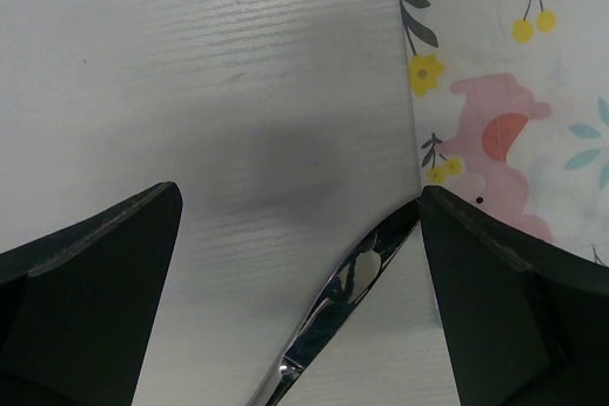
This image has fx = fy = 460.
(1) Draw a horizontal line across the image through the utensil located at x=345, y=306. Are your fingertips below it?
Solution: no
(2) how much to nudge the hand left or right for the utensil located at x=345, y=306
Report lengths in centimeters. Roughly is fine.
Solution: 2 to the right
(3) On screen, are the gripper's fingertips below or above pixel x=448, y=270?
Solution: above
